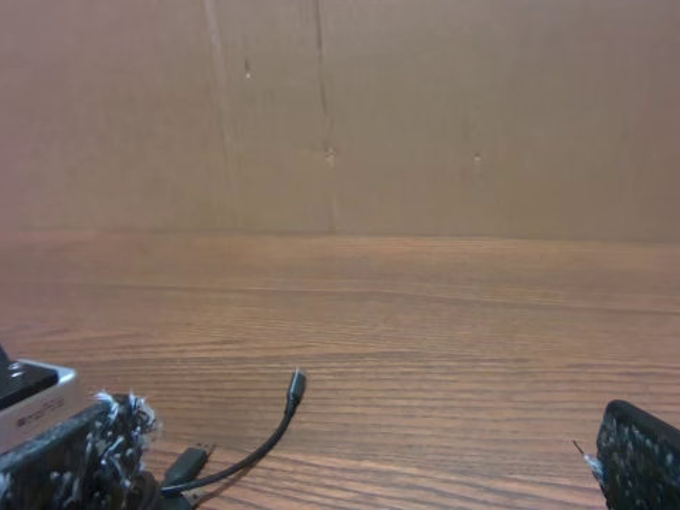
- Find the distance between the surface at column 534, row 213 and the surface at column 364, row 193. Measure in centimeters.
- 22.5 centimeters
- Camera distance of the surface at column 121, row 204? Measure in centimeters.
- 72.3 centimeters
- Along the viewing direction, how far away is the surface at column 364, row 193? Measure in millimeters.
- 623 millimeters
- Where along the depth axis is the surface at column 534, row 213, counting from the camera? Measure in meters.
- 0.578 meters
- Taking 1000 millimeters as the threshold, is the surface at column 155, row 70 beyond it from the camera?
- Nope
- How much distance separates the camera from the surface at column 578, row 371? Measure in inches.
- 14.1 inches
